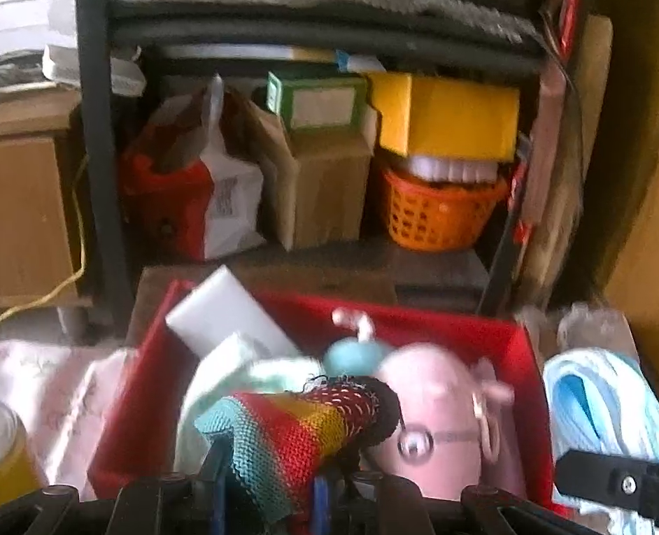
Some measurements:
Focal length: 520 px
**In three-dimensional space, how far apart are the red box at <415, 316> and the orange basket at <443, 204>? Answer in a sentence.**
The distance separating the red box at <415, 316> and the orange basket at <443, 204> is roughly 429 mm.

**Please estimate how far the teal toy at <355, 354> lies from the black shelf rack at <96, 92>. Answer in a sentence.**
The 3D distance between the teal toy at <355, 354> and the black shelf rack at <96, 92> comes to 406 mm.

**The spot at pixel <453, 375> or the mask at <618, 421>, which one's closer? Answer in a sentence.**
Comparing the mask at <618, 421> and the spot at pixel <453, 375>, the smaller distance from the camera belongs to the mask at <618, 421>.

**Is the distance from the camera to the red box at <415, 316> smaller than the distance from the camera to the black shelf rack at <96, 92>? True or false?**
true

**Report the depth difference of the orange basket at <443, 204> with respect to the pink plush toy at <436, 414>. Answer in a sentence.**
The additional distance from the camera to the orange basket at <443, 204>, beyond the pink plush toy at <436, 414>, is 521 mm.

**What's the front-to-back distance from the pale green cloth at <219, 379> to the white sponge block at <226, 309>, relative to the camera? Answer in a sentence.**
Taking the pale green cloth at <219, 379> as the reference, the white sponge block at <226, 309> is farther away by 72 mm.

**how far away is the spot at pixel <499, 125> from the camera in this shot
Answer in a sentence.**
Measured from the camera, the spot at pixel <499, 125> is 696 mm away.

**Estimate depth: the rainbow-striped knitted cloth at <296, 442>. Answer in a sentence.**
In this image, the depth of the rainbow-striped knitted cloth at <296, 442> is roughly 116 mm.

